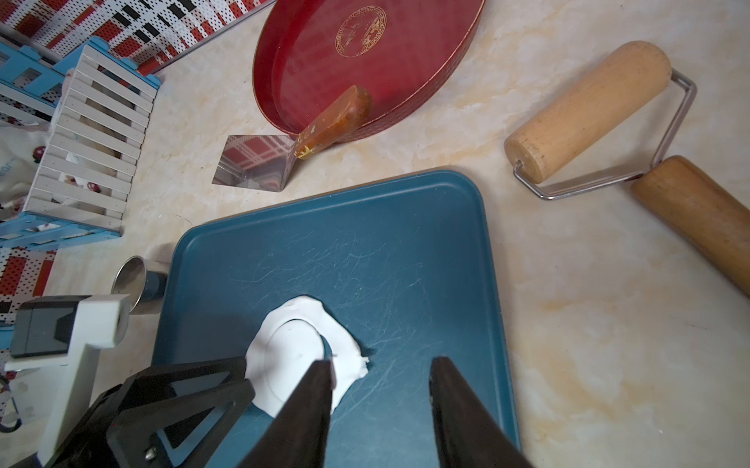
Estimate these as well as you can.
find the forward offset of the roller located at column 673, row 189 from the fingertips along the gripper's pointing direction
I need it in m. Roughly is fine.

Around 0.08 m.

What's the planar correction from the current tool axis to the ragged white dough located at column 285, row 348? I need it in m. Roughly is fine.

0.09 m to the left, then 0.11 m down.

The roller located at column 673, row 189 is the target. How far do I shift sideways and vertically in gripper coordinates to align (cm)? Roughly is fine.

17 cm to the right, then 4 cm up.

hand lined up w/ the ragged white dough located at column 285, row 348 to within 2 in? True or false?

False.

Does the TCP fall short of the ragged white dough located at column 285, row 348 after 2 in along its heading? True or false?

True.

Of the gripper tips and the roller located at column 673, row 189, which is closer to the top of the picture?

The roller located at column 673, row 189.

